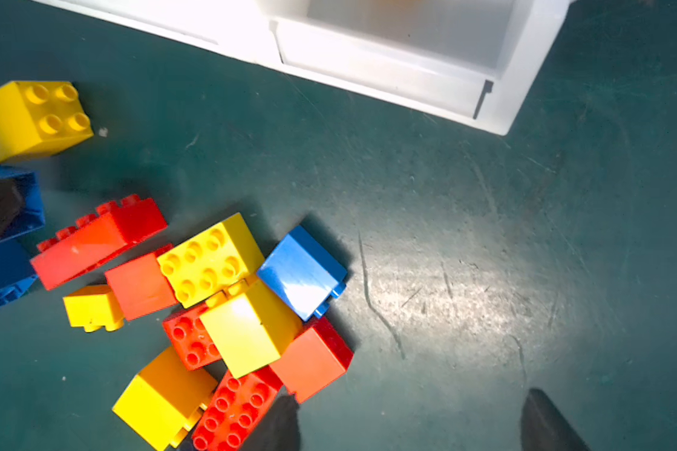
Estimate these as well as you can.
the blue lego at (299, 270) breadth = 4.0 centimetres
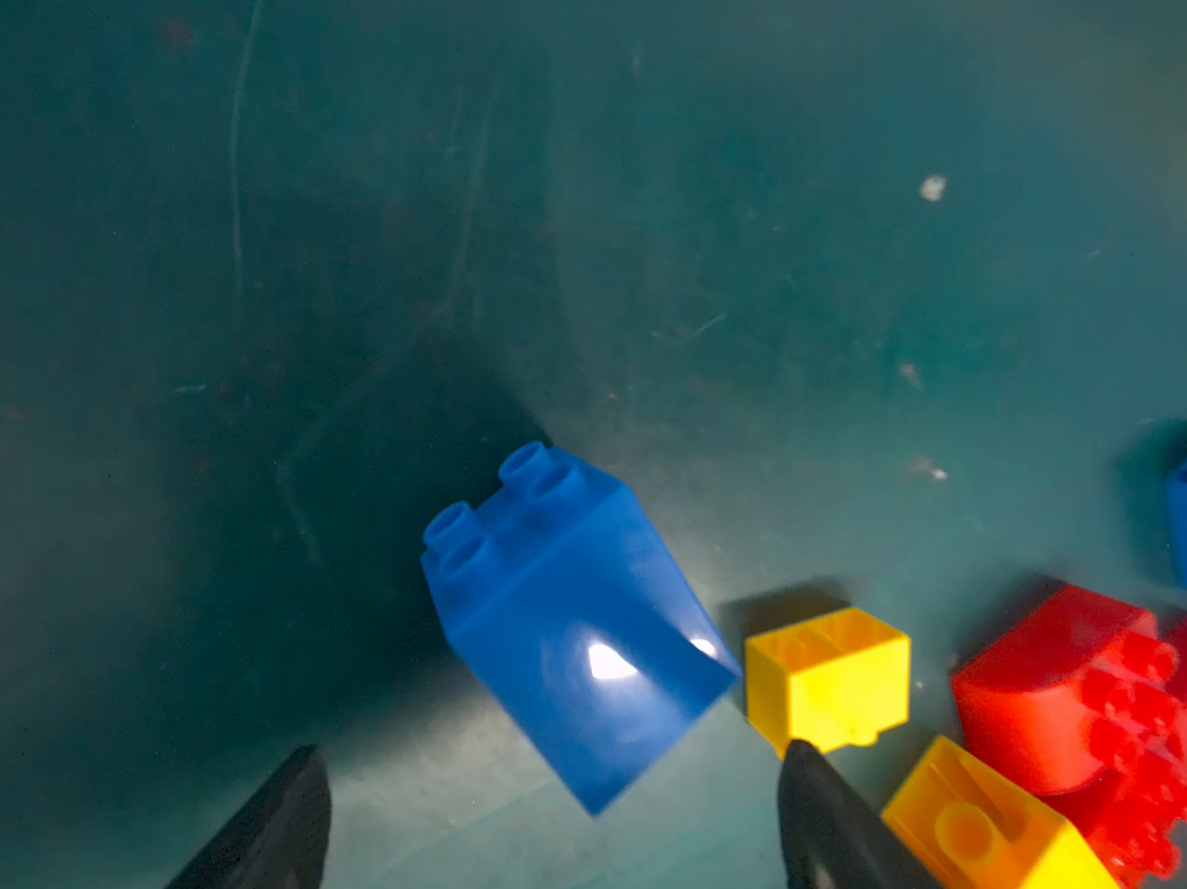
the blue brick at (577, 623) breadth = 3.1 centimetres
